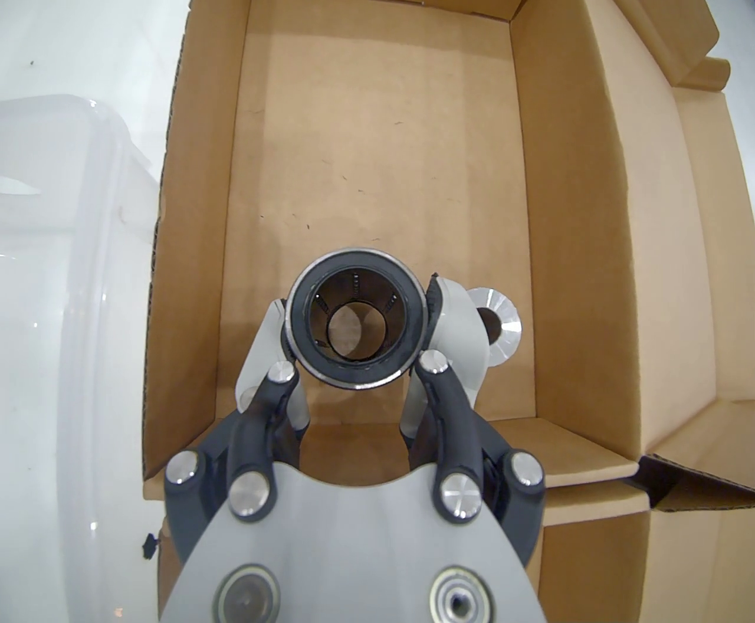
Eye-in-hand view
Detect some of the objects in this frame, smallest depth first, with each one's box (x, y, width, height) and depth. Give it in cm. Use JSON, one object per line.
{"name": "silver metal ring", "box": [467, 287, 55, 80], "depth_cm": 13.5}
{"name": "brown cardboard box", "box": [143, 0, 612, 621], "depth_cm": 15.8}

